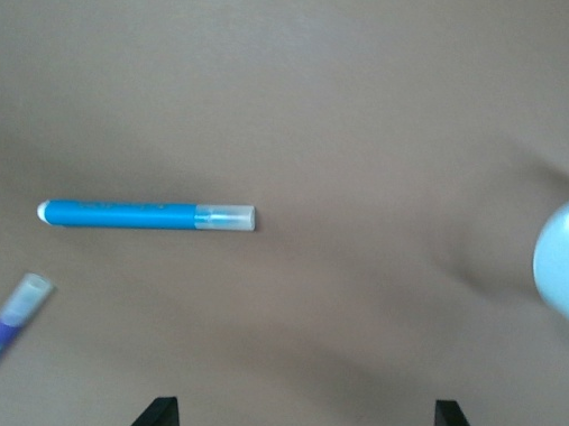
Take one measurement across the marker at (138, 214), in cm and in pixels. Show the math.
Actual size ≈ 13.1 cm
Edges: (37, 212), (253, 218)
Apparent size = √((253 − 37)² + (218 − 212)²) = 216 px
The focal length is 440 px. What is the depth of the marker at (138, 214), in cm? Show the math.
Distance = focal length × actual size / apparent size = 440 × 13.1 / 216 = 26.7 cm
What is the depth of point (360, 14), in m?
0.24
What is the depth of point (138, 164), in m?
0.26
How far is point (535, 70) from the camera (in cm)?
24.9
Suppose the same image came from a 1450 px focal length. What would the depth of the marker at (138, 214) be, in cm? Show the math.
Distance = focal length × actual size / apparent size = 1450 × 13.1 / 216 = 87.9 cm
